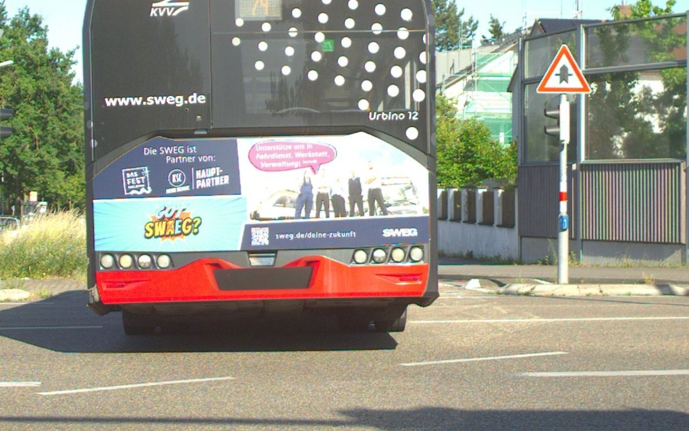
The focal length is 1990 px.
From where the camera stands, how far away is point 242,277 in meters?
14.0

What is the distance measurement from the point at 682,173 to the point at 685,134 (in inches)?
34.3

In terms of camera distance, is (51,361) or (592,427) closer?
(592,427)

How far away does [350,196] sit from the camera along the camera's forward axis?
1387 cm

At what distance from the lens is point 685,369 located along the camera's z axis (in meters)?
13.9

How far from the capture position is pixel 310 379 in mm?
13364

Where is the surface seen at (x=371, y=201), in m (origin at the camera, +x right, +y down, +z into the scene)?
(0.19, -0.10, 13.86)

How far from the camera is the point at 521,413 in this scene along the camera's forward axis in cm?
1157

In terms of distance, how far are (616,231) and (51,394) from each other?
3308 cm

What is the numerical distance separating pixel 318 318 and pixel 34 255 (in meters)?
18.8

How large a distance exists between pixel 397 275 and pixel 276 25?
193 centimetres

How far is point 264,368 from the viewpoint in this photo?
1394 cm

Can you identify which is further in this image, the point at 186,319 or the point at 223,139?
the point at 186,319

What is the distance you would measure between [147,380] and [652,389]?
335 cm

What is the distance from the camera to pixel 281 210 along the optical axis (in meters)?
14.2

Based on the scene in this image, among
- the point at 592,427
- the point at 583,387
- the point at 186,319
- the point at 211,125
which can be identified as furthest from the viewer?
the point at 186,319

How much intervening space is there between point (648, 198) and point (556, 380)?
101 ft

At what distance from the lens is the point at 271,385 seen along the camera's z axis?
1310 centimetres

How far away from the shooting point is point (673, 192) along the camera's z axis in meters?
42.8

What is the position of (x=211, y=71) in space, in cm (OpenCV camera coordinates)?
(-92, -99, 1384)

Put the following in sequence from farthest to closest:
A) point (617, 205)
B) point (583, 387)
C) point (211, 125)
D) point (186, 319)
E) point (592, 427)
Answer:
point (617, 205) → point (186, 319) → point (211, 125) → point (583, 387) → point (592, 427)

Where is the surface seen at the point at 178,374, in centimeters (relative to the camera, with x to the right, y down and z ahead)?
(-114, 108, 1364)

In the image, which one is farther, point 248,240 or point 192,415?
point 248,240
